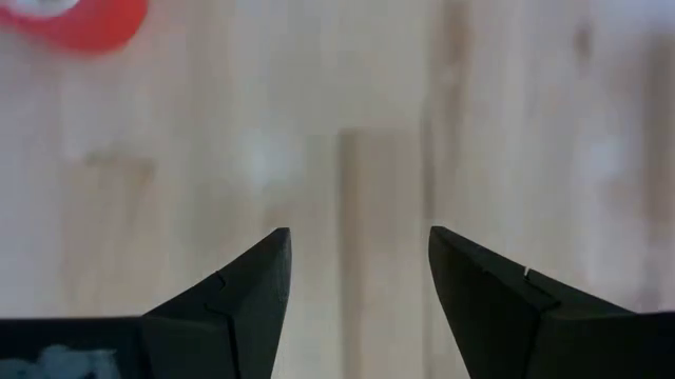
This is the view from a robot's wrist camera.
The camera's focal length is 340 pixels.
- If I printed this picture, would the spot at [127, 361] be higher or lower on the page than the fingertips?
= Lower
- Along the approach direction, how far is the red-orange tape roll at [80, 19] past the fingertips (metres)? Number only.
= 0.056
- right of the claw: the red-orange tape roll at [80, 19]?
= No
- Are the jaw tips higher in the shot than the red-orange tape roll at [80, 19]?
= No
